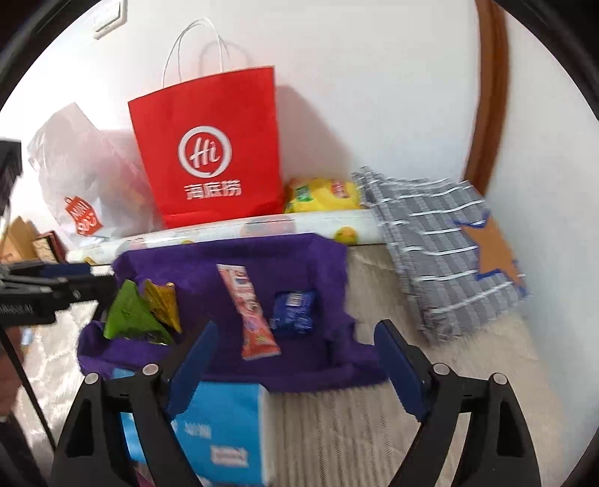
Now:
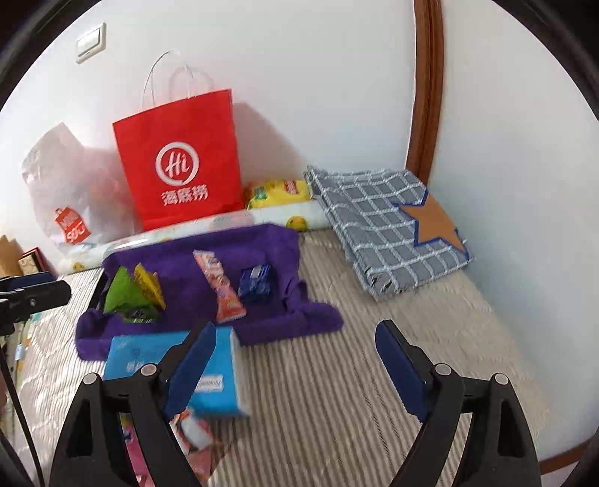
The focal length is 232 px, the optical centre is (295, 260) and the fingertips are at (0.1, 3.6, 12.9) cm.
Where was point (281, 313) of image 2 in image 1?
[323, 357]
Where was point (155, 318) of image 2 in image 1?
[168, 343]
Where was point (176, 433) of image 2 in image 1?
out of view
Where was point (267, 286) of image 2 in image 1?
[309, 321]
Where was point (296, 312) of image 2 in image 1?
[340, 357]
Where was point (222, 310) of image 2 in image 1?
[250, 346]
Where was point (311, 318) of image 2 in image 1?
[357, 365]
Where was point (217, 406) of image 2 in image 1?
[238, 479]
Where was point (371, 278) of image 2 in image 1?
[431, 318]
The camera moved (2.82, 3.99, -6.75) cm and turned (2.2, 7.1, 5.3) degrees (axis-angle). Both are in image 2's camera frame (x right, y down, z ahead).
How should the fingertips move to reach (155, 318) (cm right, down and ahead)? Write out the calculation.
In image 1: (168, 343)
Lens distortion: too large to triangulate
Estimated depth: about 28.0 cm
Right of the camera: about -20.0 cm
Down from the camera: about 8.3 cm
From the fingertips = (right, down, depth) - fingertips = (-20.0, 8.3, 28.0) - (0.1, 3.6, 12.9) = (-20.1, 4.7, 15.1) cm
Would closing now pinch that exact spot? no
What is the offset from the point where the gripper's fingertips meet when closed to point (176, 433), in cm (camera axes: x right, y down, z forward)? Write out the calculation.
In image 1: out of view, so can't triangulate
Estimated depth: about 12.5 cm
Right of the camera: about -9.3 cm
Down from the camera: about 13.5 cm
From the fingertips = (right, down, depth) - fingertips = (-9.3, 13.5, 12.5) - (0.1, 3.6, 12.9) = (-9.4, 9.9, -0.4) cm
Would closing now pinch that exact spot? no
